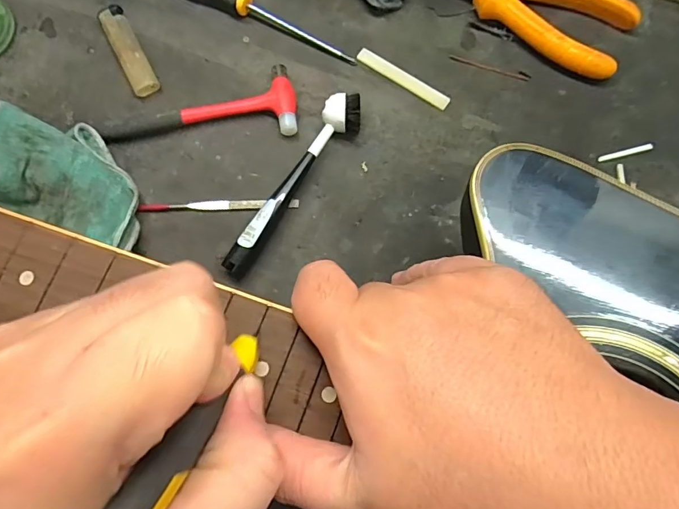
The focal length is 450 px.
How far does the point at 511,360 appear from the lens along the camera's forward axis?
0.147m

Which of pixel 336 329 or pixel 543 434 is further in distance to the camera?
pixel 336 329

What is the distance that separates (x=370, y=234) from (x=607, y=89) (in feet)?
0.712

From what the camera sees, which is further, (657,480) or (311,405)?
(311,405)

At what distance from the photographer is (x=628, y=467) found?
123 mm

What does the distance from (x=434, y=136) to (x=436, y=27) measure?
99 millimetres

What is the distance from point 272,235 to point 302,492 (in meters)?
0.192

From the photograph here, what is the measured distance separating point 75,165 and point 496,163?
27.1 centimetres

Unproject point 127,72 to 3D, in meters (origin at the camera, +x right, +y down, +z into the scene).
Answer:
(-0.163, -0.140, 0.355)

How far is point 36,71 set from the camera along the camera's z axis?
0.367m

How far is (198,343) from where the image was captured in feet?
0.394

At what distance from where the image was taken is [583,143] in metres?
0.331

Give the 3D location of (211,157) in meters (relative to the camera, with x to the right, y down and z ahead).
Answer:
(-0.095, -0.072, 0.340)

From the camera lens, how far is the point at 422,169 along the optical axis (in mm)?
330

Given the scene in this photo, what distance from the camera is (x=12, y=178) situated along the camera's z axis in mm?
299

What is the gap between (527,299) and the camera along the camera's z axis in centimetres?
16.4

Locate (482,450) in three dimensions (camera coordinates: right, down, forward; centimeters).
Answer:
(4.3, 5.9, 13.4)

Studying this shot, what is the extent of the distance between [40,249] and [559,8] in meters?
0.396

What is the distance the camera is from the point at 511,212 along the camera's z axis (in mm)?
210

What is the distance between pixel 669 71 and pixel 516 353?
33.1 cm

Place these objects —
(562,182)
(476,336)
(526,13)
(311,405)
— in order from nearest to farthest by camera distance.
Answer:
(476,336) < (311,405) < (562,182) < (526,13)

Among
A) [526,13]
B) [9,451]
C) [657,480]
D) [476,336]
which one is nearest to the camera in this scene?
[9,451]

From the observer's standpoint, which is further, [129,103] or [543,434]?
[129,103]
